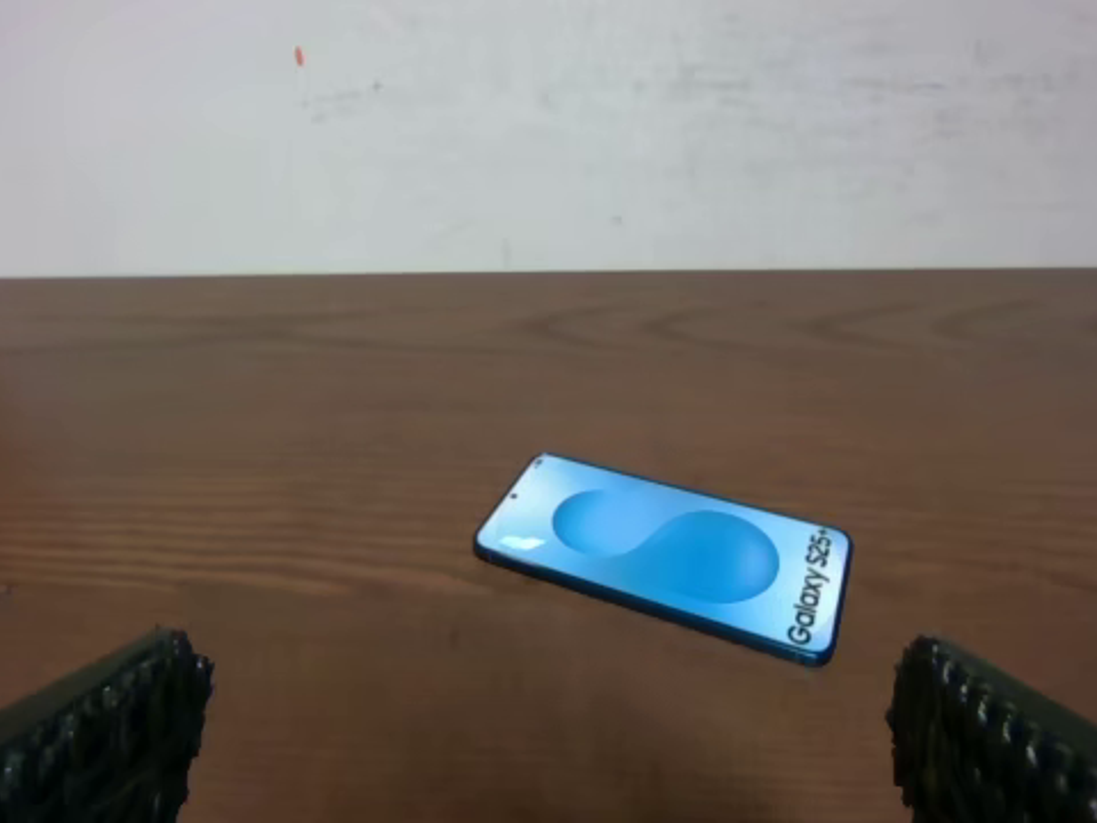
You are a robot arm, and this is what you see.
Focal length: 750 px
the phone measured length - 15.6 cm
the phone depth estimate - 31.6 cm
